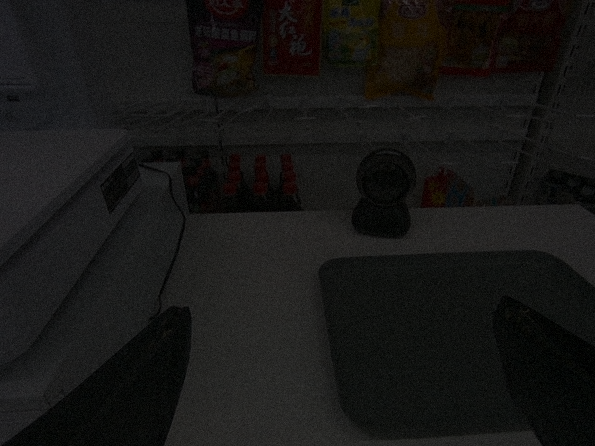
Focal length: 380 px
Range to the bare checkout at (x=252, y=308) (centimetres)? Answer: Around 46.4 centimetres
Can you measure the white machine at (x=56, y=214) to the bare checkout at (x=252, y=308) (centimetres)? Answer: Around 24.0 centimetres
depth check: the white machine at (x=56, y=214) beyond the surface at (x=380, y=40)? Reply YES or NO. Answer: NO
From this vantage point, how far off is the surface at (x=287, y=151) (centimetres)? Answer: Around 105.3 centimetres
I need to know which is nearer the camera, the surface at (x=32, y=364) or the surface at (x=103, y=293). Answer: The surface at (x=32, y=364)
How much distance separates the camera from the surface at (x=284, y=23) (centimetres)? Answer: Around 87.2 centimetres
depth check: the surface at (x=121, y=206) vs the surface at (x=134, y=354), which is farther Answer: The surface at (x=121, y=206)
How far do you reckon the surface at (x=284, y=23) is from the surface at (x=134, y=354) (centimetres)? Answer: Around 94.2 centimetres
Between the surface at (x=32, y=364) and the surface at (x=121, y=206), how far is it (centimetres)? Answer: Around 18.0 centimetres
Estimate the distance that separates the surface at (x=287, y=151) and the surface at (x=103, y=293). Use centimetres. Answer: Around 79.4 centimetres
